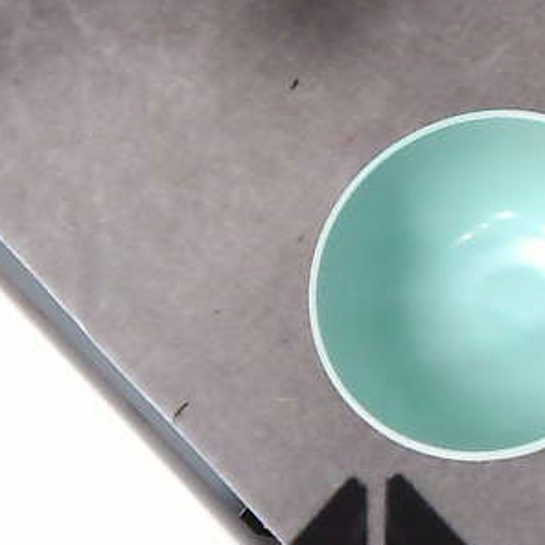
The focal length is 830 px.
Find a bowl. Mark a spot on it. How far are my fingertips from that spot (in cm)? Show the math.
Where the fingertips would meet: at (378, 504), depth ≈ 12.3 cm
Bowl: at (490, 284), depth ≈ 32.4 cm
Forward = object depth − fingertip depth = 32.4 − 12.3 = 20.1 cm
Right of the fingertips ≈ 4.6 cm
Down from the fingertips ≈ -3.8 cm
Total distance = √(forward² + right² + down²) = √(20.1² + 4.6² + (-3.8)²) = 21.0 cm
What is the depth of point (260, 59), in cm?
39.6
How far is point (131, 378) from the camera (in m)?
0.373
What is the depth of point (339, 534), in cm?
10.1
